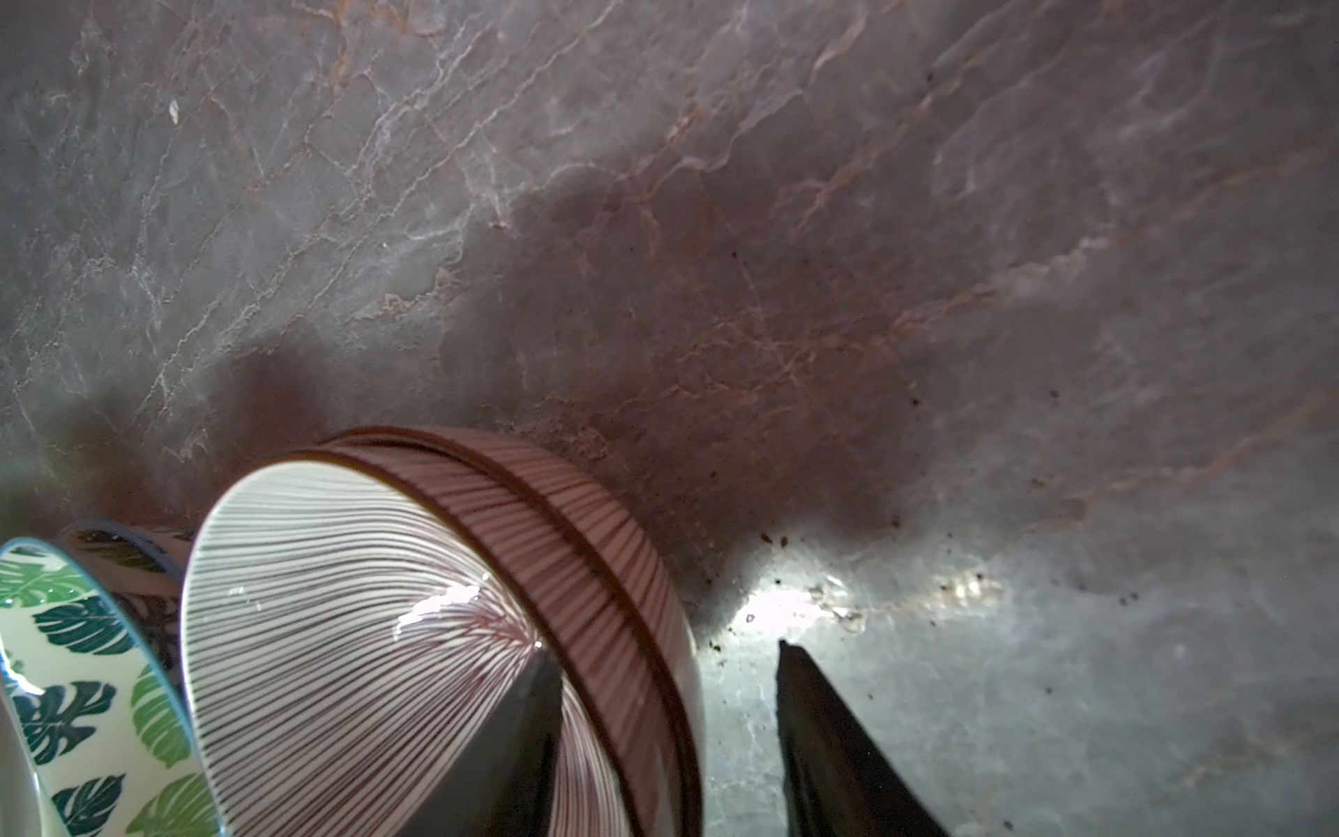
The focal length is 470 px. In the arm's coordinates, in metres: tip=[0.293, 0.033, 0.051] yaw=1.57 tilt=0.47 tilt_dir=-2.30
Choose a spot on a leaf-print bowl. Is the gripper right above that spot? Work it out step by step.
Leaf-print bowl: at (127, 704)
Where the gripper would land: (716, 578)
Error right in the image: about -0.209 m
Error up in the image: about -0.063 m
Image right, in the arm's axes = (cos(yaw), sin(yaw)) = (cos(1.57), sin(1.57)) = (0.001, 1.000)
Image up, in the arm's axes = (-sin(yaw), cos(yaw)) = (-1.000, 0.001)
Move = error right * image right + error up * image up = -0.209 * (0.001, 1.000) + (-0.063) * (-1.000, 0.001) = (0.063, -0.209) m
Goal = tip + move = (0.293, 0.033) + (0.063, -0.209) = (0.356, -0.176) m
Length of the move = sqrt(0.063^2 + (-0.209)^2) = 0.218 m
Lined up (within 0.02 m)? 0.218 >= 0.02, so no
